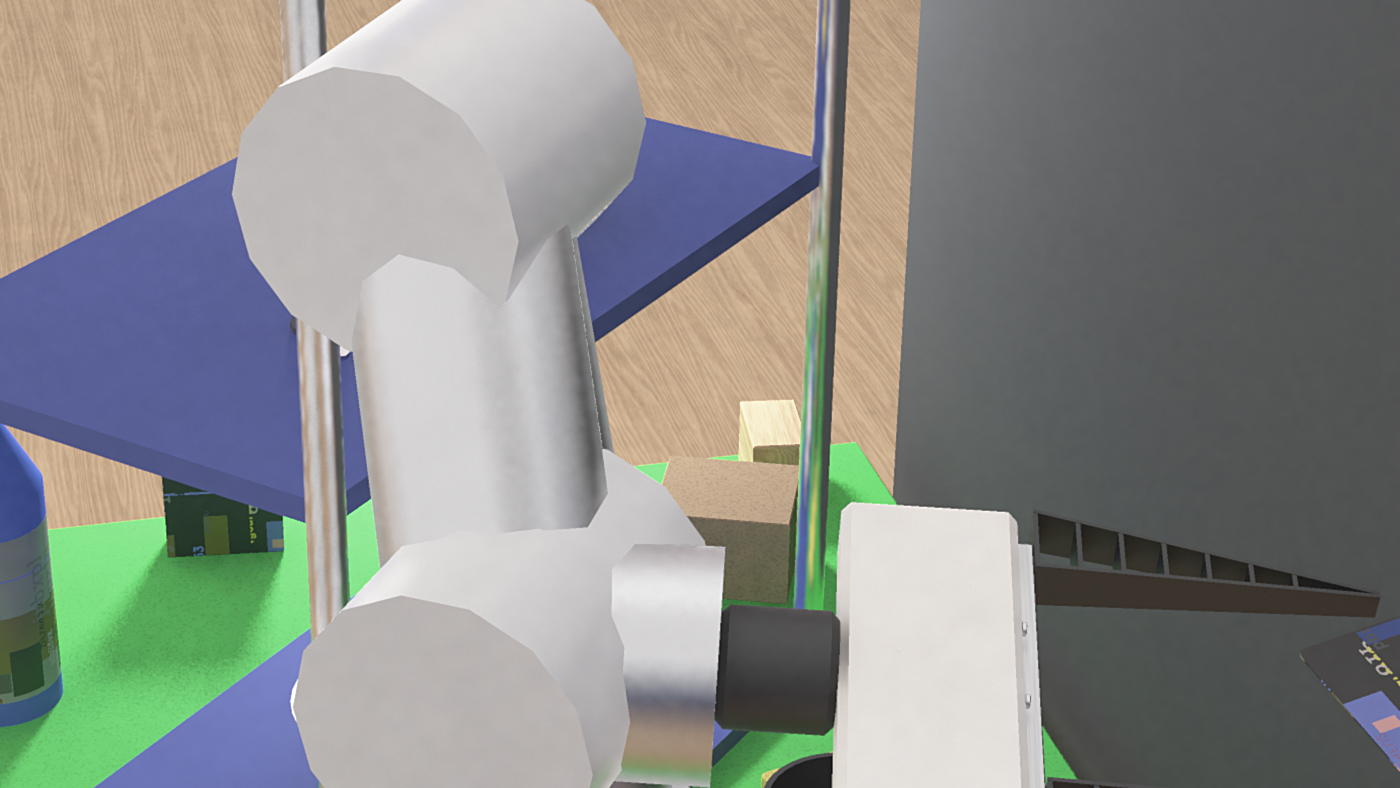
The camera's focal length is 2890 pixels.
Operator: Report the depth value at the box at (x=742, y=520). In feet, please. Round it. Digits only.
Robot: 6
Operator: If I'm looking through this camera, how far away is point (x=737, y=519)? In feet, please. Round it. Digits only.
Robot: 6
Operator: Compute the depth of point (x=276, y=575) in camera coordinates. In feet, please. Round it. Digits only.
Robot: 6
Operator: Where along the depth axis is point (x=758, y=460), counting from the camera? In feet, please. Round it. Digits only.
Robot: 6
